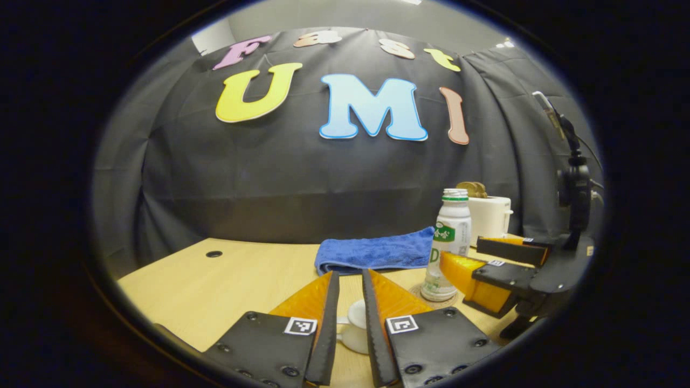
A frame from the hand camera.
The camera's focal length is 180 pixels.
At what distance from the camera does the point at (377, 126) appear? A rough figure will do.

22in

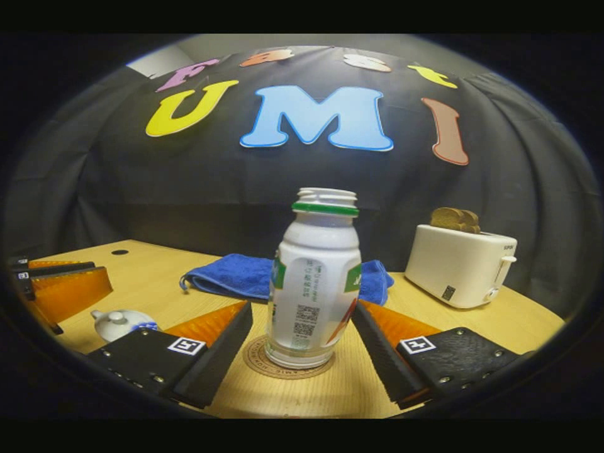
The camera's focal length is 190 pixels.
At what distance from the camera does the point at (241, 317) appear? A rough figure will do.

4in

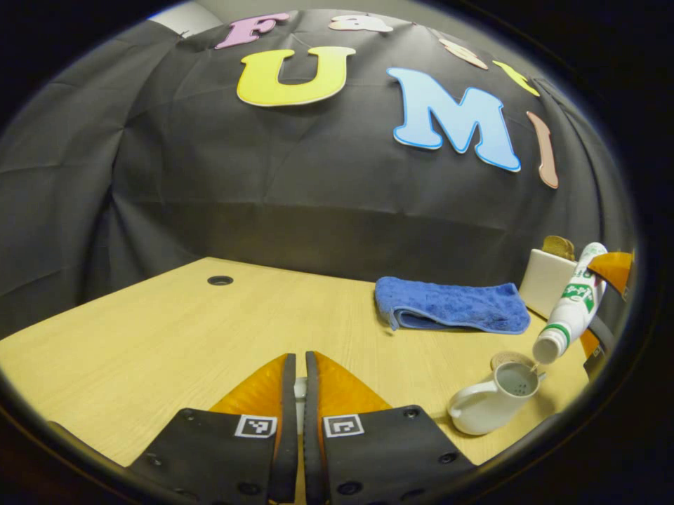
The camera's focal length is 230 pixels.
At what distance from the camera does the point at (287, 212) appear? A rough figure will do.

22in

